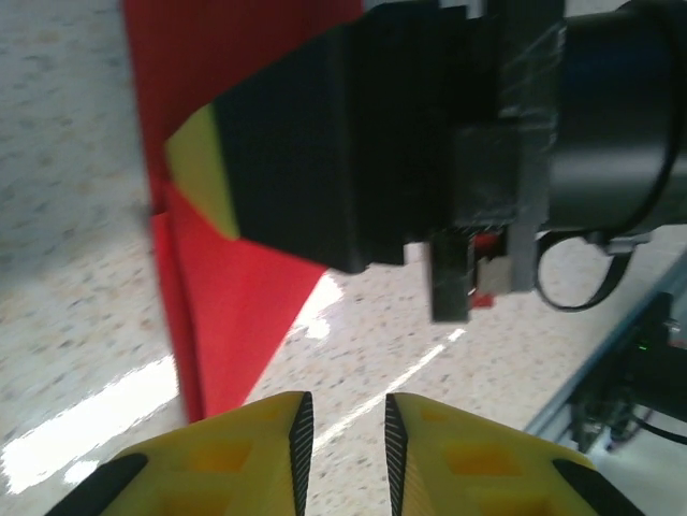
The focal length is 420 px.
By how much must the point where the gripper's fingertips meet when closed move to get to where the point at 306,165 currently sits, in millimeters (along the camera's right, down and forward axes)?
(-10, -56, 6)

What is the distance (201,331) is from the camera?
151mm

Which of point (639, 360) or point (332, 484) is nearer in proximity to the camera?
point (332, 484)

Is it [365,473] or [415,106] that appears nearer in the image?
[415,106]

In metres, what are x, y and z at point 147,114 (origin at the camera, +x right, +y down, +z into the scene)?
(-0.061, -0.045, 0.130)

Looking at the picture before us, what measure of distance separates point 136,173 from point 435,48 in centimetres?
9.7

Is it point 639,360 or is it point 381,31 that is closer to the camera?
point 381,31

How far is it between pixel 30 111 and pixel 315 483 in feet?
0.610

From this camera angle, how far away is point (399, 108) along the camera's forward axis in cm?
9.5

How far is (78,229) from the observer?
0.125 m

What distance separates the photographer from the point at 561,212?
0.102 meters

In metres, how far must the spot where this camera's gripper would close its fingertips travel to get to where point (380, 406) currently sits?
0.133

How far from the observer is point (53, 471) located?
0.132 meters

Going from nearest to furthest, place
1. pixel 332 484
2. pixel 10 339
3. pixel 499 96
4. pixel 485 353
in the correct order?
pixel 499 96 < pixel 10 339 < pixel 332 484 < pixel 485 353

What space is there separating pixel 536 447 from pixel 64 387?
0.135 metres

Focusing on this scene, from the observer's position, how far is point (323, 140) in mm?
96

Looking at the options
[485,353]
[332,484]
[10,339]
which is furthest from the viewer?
[485,353]

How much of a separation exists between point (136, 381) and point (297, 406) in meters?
0.090

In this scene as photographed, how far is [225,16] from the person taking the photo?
0.455 ft

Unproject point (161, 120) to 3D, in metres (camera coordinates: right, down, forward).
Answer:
(-0.058, -0.044, 0.133)

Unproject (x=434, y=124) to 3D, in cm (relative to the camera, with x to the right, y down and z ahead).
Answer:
(2.0, -3.0, 9.3)

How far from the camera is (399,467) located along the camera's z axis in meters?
0.075

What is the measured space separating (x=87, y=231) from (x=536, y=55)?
0.127m

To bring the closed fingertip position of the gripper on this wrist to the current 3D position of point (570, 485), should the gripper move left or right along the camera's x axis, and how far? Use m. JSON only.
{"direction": "right", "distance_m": 0.029}

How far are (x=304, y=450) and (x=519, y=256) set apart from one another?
58 millimetres

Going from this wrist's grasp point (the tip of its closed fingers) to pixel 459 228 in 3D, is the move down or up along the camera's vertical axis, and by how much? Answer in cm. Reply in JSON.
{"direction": "up", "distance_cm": 4.0}

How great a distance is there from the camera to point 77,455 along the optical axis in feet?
0.444
